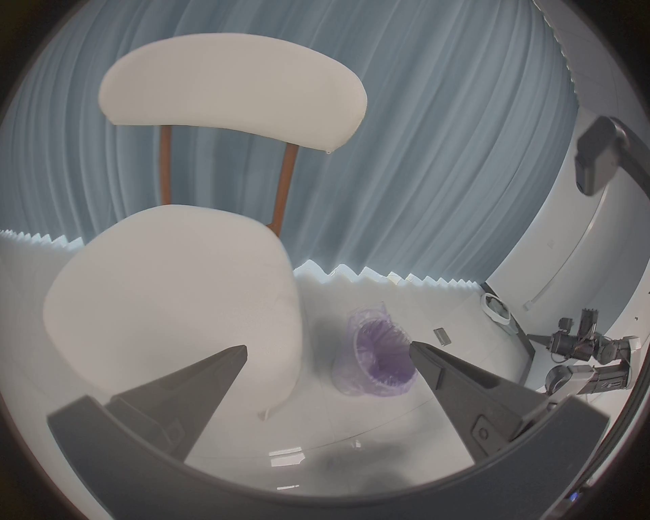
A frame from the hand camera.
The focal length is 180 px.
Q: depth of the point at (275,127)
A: Approx. 0.246 m
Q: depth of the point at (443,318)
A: Approx. 1.031 m
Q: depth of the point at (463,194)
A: Approx. 0.801 m
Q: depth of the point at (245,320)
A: Approx. 0.198 m
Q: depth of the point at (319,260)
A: Approx. 0.940 m
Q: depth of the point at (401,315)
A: Approx. 0.934 m
